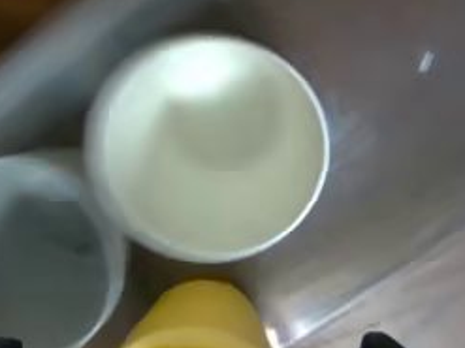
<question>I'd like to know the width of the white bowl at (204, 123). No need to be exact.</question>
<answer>8 cm.</answer>
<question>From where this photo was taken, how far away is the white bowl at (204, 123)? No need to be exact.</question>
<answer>20 cm.</answer>
